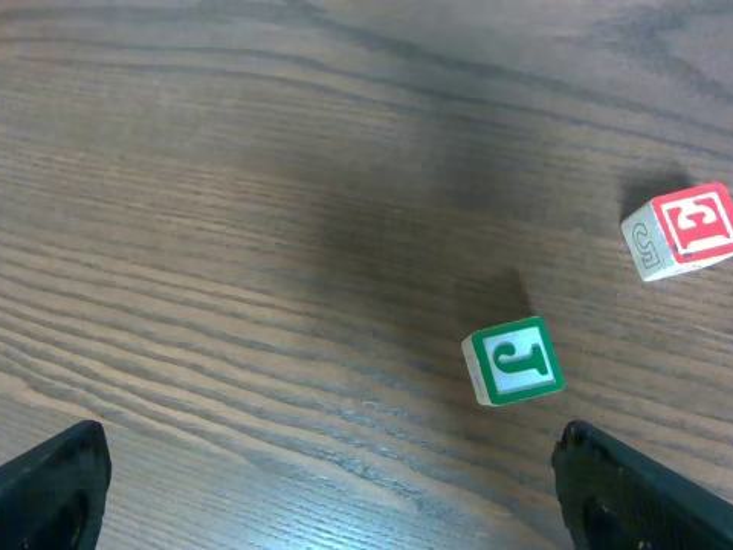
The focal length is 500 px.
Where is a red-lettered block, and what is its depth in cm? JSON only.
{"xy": [684, 234], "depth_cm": 19.9}
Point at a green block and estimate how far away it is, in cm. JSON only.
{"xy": [509, 350], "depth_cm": 19.7}
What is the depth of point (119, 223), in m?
0.266
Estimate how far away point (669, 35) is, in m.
0.250
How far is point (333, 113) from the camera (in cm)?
26.5
